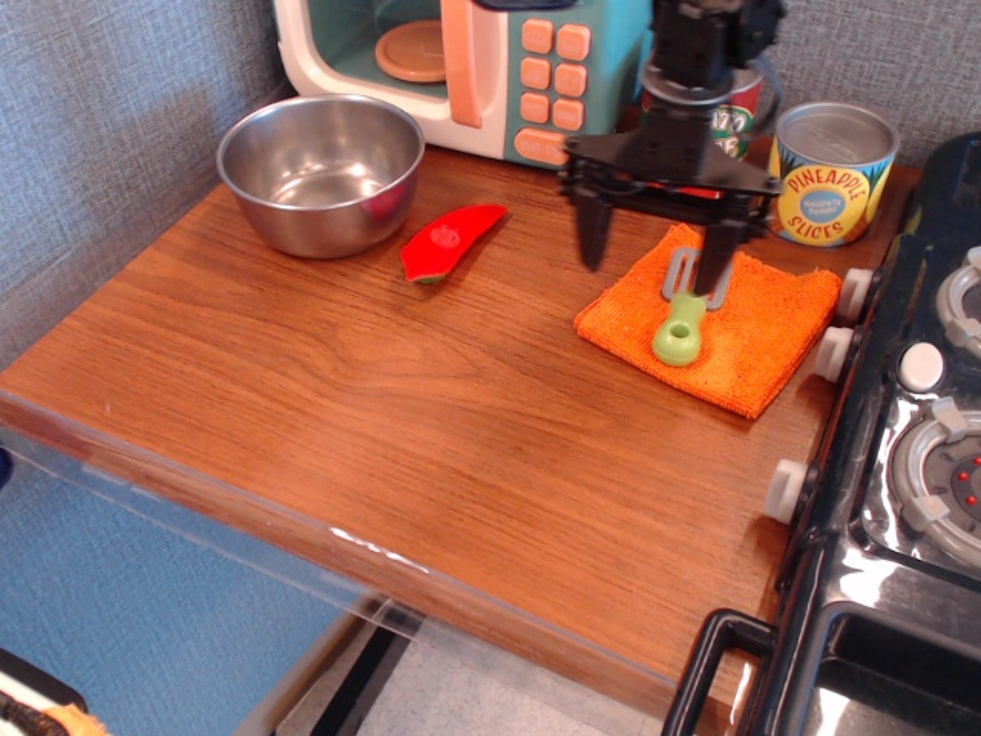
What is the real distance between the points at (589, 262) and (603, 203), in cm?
4.0
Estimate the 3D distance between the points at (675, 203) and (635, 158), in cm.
2.9
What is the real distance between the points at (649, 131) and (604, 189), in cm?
4.3
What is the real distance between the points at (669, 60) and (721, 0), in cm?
3.0
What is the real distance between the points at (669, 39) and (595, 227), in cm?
10.1
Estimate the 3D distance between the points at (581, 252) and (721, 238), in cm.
7.2
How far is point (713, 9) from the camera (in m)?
0.367
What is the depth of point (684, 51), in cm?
38.0
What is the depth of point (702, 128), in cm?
40.1
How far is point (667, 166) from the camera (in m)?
0.421
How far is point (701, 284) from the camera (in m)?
0.460
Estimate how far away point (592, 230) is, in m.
0.457
